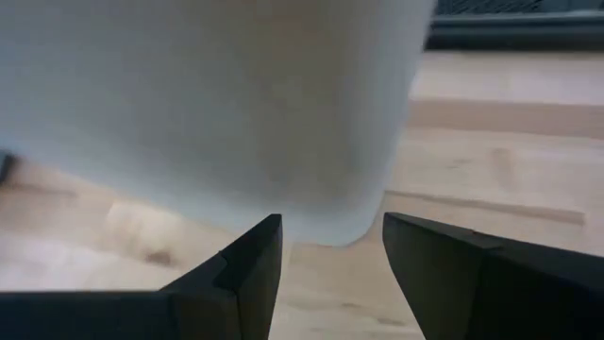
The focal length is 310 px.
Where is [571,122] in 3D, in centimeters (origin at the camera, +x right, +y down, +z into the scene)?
(20.4, -3.8, 23.0)

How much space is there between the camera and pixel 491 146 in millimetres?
234

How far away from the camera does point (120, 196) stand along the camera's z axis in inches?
11.33

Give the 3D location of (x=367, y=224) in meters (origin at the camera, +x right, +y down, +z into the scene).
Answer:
(0.047, 0.038, 0.221)

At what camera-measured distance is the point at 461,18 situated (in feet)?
0.90

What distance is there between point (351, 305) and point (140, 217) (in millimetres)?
199

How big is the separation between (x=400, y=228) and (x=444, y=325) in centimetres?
2.9

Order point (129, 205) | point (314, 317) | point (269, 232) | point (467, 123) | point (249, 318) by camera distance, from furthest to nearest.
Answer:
point (129, 205) > point (467, 123) > point (314, 317) > point (269, 232) > point (249, 318)

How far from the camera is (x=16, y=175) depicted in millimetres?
328

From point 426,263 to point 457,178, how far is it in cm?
17.5

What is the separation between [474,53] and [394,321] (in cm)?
23.6

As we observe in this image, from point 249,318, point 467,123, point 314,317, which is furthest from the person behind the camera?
point 467,123

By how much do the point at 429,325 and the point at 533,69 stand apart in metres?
0.27

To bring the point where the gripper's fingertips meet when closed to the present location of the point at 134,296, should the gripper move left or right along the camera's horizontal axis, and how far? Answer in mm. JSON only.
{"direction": "left", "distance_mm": 30}

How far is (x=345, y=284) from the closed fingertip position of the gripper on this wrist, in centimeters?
12.5

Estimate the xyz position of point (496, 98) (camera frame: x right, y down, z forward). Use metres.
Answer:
(0.160, -0.061, 0.250)

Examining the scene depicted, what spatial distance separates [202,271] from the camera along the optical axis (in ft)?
0.21

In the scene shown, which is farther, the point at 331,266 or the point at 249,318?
the point at 331,266

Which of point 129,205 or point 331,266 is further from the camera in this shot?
point 129,205

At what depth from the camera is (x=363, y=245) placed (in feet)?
0.74

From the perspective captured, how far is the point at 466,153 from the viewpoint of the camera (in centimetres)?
23.6

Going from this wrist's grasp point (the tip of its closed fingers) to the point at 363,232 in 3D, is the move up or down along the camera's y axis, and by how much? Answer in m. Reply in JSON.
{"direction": "down", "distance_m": 0.026}

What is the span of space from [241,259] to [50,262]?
1.004 ft

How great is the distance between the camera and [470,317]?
0.06m

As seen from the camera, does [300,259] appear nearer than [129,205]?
Yes

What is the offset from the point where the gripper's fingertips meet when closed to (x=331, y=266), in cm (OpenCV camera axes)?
(1.0, 5.1, 11.4)

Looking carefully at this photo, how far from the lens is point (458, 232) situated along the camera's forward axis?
0.07 m
